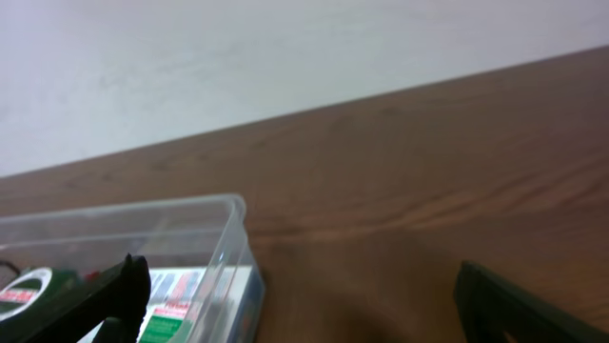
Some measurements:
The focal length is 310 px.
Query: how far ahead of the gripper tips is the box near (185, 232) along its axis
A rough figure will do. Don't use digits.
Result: Sixteen centimetres.
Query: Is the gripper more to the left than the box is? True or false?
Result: False.
